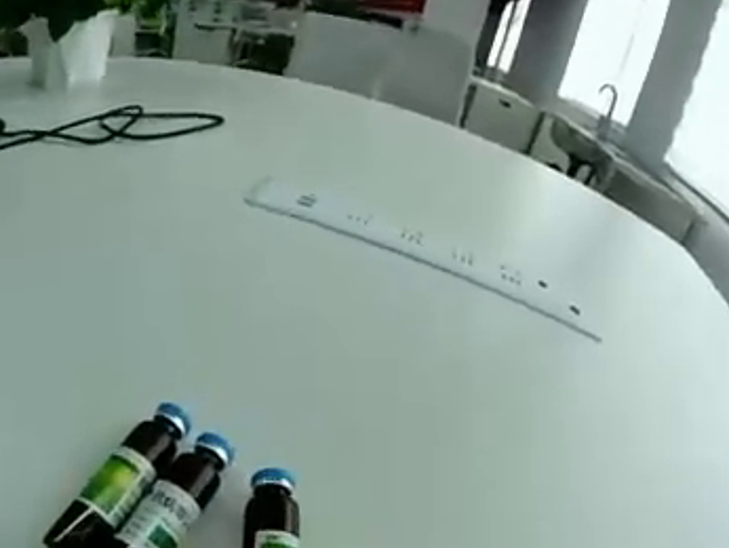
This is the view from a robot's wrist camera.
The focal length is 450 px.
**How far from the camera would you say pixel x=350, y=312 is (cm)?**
24.5 cm

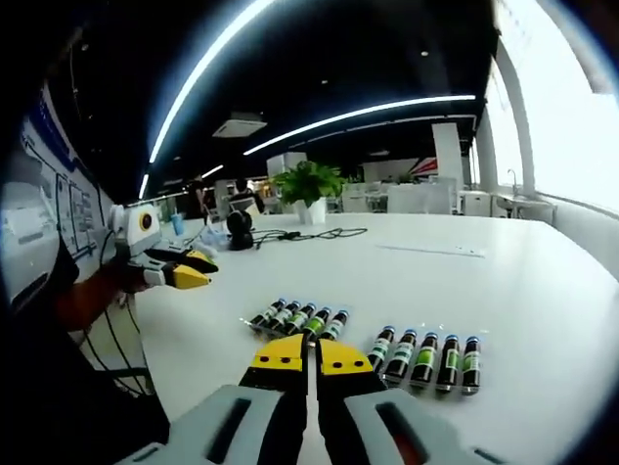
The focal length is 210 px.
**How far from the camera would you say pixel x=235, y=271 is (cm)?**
50.4 cm

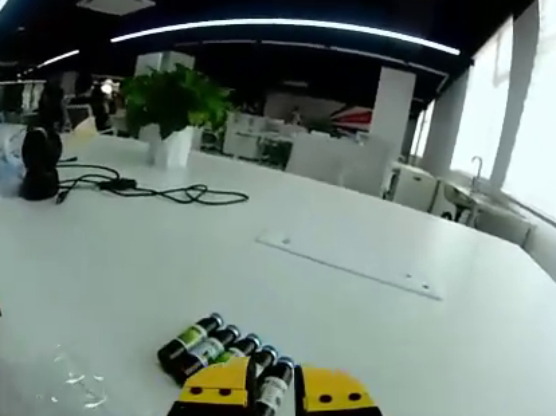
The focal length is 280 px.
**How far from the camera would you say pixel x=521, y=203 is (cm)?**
137.8 cm

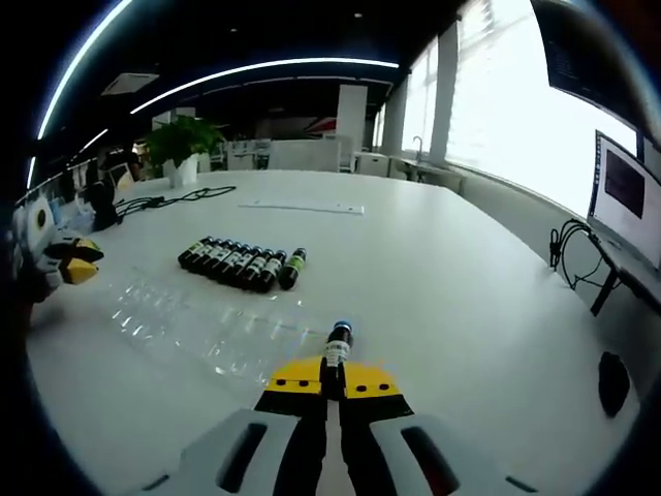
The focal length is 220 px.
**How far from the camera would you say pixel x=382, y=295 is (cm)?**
23.4 cm

